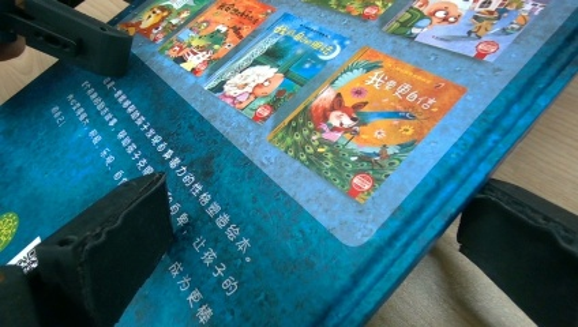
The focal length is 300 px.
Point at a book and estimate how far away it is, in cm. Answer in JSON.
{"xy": [262, 78], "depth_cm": 12.2}
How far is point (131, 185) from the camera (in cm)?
7.6
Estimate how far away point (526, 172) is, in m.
0.121
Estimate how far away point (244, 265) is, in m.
0.086
